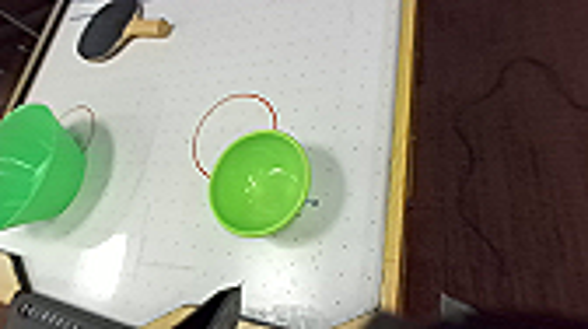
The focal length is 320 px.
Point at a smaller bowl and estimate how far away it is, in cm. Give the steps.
Location: (260, 183)
Edges: (227, 150), (291, 214)
Size in pixels = √((291 − 227)² + (214 − 150)²) = 91 px
Physical size ≈ 9.7 cm
Distance from the camera = focal length × physical size / size in pixels = 320 × 9.7 / 91 = 34.1 cm
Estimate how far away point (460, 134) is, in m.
1.03
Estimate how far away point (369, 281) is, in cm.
28.6
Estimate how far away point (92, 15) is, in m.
0.65
